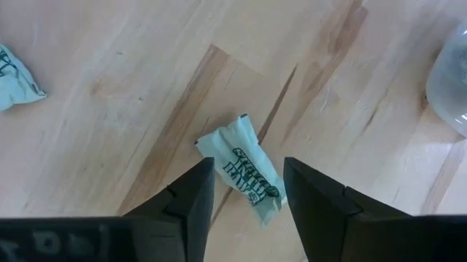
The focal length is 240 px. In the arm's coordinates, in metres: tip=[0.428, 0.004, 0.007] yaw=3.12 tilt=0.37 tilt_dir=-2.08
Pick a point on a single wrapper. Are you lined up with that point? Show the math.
Single wrapper: at (246, 169)
Where the gripper would land: (250, 167)
Offset right in the picture ≈ -0.002 m
Offset up in the picture ≈ -0.001 m
Picture right, in the arm's axes = (cos(yaw), sin(yaw)) = (cos(3.12), sin(3.12)) = (-1.000, 0.022)
Picture up, in the arm's axes = (-sin(yaw), cos(yaw)) = (-0.022, -1.000)
Move = offset right × picture right + offset up × picture up = -0.002 × (-1.000, 0.022) + (-0.001) × (-0.022, -1.000) = (0.002, 0.001) m
New position = tip + move = (0.428, 0.004) + (0.002, 0.001) = (0.430, 0.005) m
Distance to move = √(0.002² + 0.001²) = 0.002 m
Lined up (within 0.02 m)? 0.002 < 0.02, so yes
